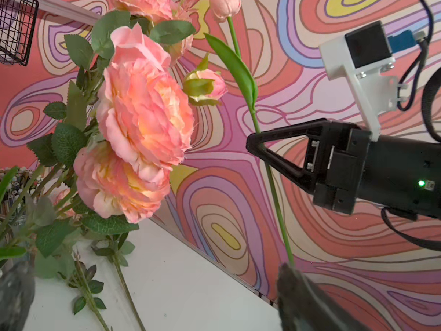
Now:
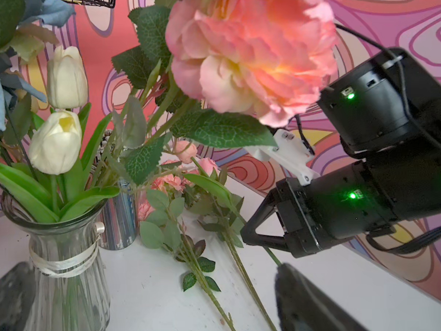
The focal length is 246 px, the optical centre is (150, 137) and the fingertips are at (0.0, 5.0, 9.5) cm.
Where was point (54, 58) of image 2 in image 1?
out of view
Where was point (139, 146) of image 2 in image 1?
[47, 225]
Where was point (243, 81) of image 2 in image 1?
[117, 205]
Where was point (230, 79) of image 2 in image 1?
[111, 203]
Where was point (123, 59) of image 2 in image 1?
[37, 146]
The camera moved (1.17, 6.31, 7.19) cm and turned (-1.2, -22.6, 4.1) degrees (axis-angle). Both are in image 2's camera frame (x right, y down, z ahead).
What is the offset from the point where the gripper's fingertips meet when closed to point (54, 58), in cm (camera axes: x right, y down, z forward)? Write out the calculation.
Match in image 1: out of view, so can't triangulate
Depth by eye ≈ 21.1 cm
Right of the camera ≈ -8.2 cm
Down from the camera ≈ -6.3 cm
Offset = (right, down, depth) - fingertips = (-8.2, -6.3, 21.1) - (0.0, 5.0, 9.5) = (-8.2, -11.3, 11.6) cm
Would closing now pinch that exact spot? no
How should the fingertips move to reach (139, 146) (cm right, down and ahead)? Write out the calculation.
Match in image 1: (47, 225)
Lens distortion: small, but non-square pixels can throw off triangulation
Depth by eye ≈ 15.5 cm
Right of the camera = (x - centre x) * depth / focal length = (139 - 150) * 15.5 / 246 = -0.7 cm
Down from the camera = (y - centre y) * depth / focal length = (146 - 137) * 15.5 / 246 = 0.6 cm
Offset = (right, down, depth) - fingertips = (-0.7, 0.6, 15.5) - (0.0, 5.0, 9.5) = (-0.7, -4.4, 6.0) cm
Would closing now pinch that exact spot? no
